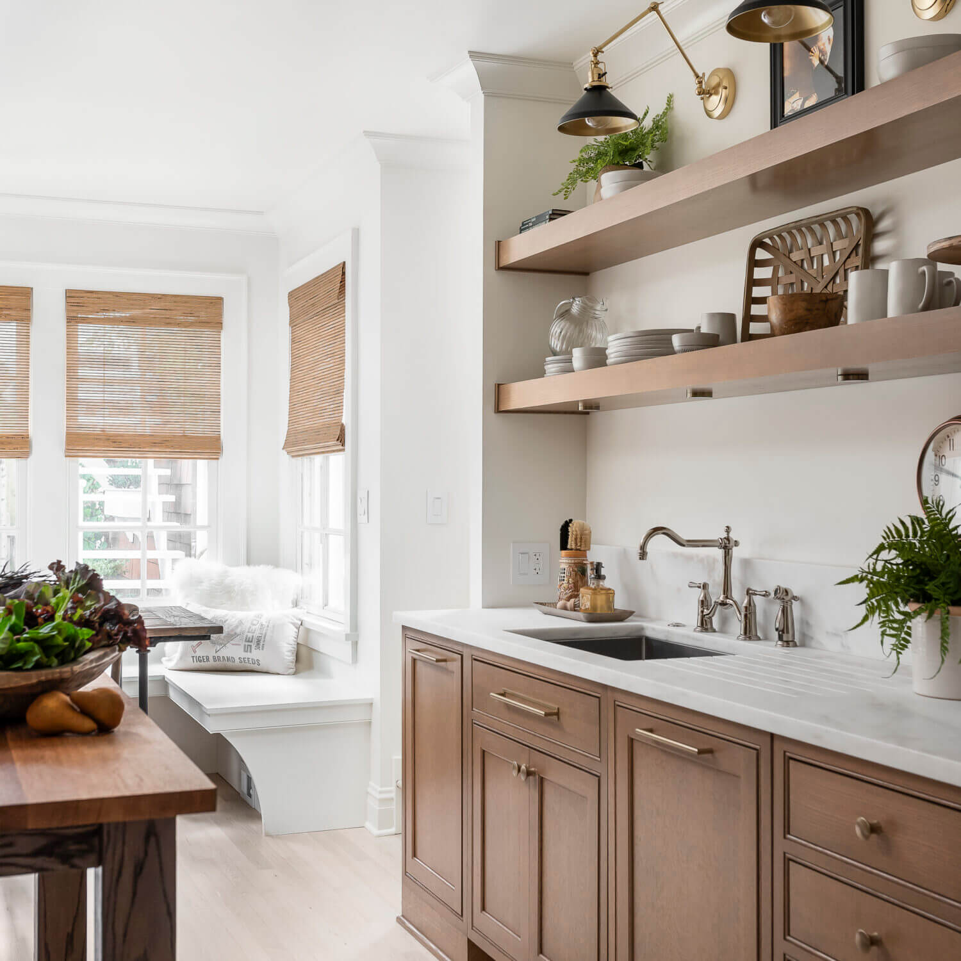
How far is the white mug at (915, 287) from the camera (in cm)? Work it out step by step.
Edges: (911, 258), (911, 314)
True size ≈ 10.3 cm
Size in the image = 314 - 258 = 56 px
Focal length ≈ 1040 px
Distance from the camera = focal length · true size / size in the image = 1040 · 10.3 / 56 = 191.3 cm
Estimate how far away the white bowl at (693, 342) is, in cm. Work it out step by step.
Edges: (672, 344), (719, 335)
True size ≈ 11.5 cm
Size in the image = √((719 - 672)² + (344 - 335)²) = 48 px
Distance from the camera = focal length · true size / size in the image = 1040 · 11.5 / 48 = 249.2 cm
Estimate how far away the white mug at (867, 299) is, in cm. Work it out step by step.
Edges: (867, 268), (867, 321)
True size ≈ 10.2 cm
Size in the image = 321 - 268 = 53 px
Distance from the camera = focal length · true size / size in the image = 1040 · 10.2 / 53 = 200.2 cm
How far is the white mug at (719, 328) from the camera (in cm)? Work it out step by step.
Edges: (700, 328), (737, 328)
True size ≈ 9.1 cm
Size in the image = 737 - 700 = 37 px
Distance from the camera = focal length · true size / size in the image = 1040 · 9.1 / 37 = 255.8 cm
